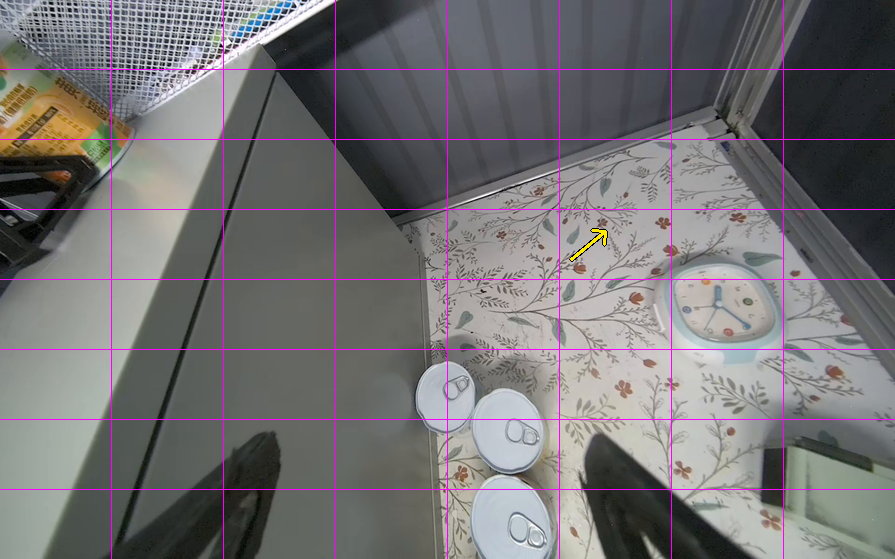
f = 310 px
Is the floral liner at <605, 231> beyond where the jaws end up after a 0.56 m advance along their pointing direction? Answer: No
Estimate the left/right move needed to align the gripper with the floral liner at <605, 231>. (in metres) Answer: It's 0.249 m right.
